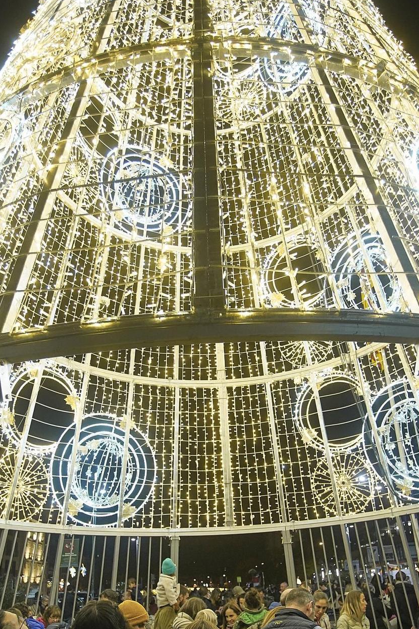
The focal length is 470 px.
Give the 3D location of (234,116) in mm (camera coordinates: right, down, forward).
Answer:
(391, -2811, 7417)

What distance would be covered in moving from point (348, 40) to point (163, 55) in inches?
96.7

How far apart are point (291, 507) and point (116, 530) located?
3.30 meters

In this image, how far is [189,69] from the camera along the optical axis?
32.0ft

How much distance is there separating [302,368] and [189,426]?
8.81ft

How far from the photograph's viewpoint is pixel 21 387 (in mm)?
8133

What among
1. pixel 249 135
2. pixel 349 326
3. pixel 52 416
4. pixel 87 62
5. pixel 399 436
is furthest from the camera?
pixel 249 135

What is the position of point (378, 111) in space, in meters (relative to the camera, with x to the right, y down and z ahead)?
(1.95, -2.28, 5.76)

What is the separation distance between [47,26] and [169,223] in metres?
3.17

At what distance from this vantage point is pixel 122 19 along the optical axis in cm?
725

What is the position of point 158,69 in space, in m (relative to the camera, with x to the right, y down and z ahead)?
(-0.81, -3.90, 8.47)

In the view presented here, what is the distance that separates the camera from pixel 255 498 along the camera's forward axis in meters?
9.02

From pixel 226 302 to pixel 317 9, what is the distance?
17.5 feet

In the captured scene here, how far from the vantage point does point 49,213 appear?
225 inches

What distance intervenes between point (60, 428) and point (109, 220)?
4139mm

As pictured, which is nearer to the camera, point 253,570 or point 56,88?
point 56,88

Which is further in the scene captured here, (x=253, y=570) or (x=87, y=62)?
(x=253, y=570)

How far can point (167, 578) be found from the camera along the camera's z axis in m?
5.78

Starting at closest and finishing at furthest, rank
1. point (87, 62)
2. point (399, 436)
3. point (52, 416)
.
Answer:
1. point (87, 62)
2. point (399, 436)
3. point (52, 416)

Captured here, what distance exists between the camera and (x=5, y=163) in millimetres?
5938

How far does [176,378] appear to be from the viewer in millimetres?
10031

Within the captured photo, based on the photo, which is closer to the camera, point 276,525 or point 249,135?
point 276,525

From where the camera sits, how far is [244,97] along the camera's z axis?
748cm
